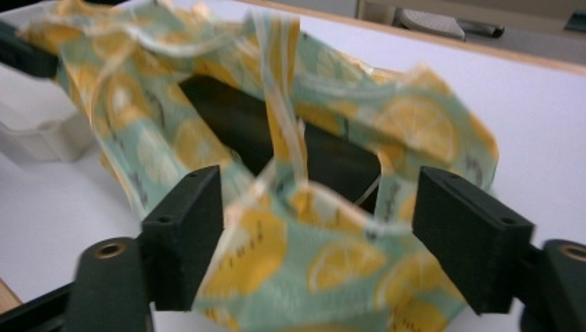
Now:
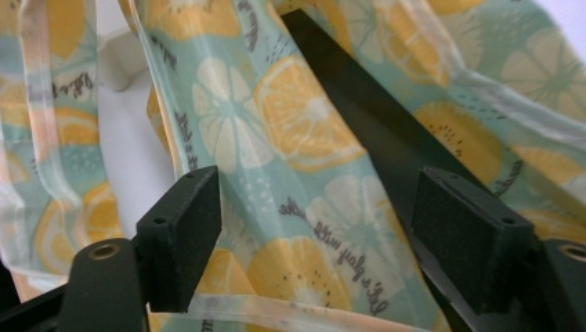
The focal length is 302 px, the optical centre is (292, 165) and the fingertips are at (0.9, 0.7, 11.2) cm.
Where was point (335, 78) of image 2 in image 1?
[234, 101]
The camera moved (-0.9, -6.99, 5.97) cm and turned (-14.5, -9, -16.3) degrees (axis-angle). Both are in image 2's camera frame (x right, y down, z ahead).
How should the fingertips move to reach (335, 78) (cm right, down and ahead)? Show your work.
In image 1: (234, 101)
Lens distortion: small
Corrected for the turn = (234, 101) rotated by (14.5, 9, 16.3) degrees = (312, 9)
Shift in y = 9 - 78 = -69 px
Pixels from centre = 9 - 165 = -156 px
Depth = (focal length * move down - pixels from centre * move ahead) / shift = (302 * (-6.99) - (-156) * 5.97) / (-69) = (-2110.98 - (-931.32)) / (-69) = -1179.66 / (-69) = 17.1 cm
Right of the camera = (x - centre x) * depth / focal length = (335 - 292) * 17.1 / 302 = 2.4 cm
Down from the camera = (y - centre y) * depth / focal length = (78 - 165) * 17.1 / 302 = -4.9 cm
Offset = (right, down, depth) - fingertips = (2.4, -4.9, 17.1) - (0.9, 0.7, 11.2) = (1.5, -5.6, 5.9) cm
Would closing now pinch that exact spot? no
